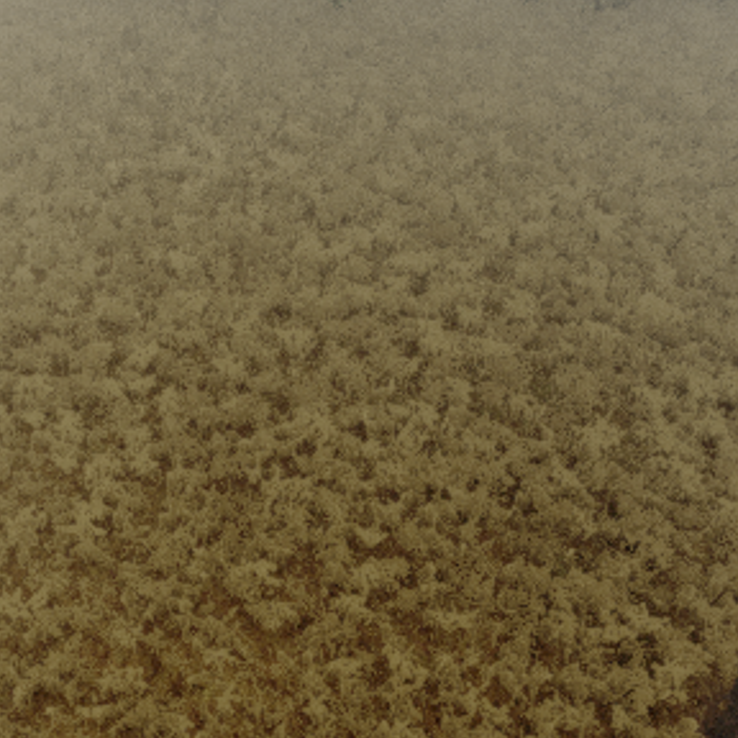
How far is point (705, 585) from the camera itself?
13.4m

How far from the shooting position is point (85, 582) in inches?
438

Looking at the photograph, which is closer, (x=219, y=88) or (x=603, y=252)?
(x=603, y=252)

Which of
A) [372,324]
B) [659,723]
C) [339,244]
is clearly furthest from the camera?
[339,244]

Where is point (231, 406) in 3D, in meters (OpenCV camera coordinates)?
(-2.26, 0.57, 13.13)

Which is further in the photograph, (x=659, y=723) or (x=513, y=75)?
(x=513, y=75)

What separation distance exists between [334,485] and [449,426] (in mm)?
2300

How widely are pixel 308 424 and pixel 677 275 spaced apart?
876 cm

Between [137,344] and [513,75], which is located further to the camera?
[513,75]

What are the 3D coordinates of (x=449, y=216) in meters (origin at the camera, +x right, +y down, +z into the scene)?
(1.60, -3.34, 18.13)

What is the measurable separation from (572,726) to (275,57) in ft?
54.3

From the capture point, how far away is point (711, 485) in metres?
14.4

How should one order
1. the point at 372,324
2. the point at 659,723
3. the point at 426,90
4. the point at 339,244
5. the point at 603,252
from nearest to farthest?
1. the point at 659,723
2. the point at 372,324
3. the point at 339,244
4. the point at 603,252
5. the point at 426,90

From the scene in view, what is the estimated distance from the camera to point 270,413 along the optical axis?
13.8 meters

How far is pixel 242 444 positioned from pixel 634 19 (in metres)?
19.8

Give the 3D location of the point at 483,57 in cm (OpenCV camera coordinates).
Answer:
(295, -850, 2257)

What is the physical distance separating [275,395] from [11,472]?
4.49m

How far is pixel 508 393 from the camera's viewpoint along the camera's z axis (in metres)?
14.5

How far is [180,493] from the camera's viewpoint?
12.4 meters

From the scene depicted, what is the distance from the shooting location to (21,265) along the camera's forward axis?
14975 mm

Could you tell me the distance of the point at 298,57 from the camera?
72.0 ft

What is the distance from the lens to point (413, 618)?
12.1m

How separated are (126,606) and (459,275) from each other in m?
9.05
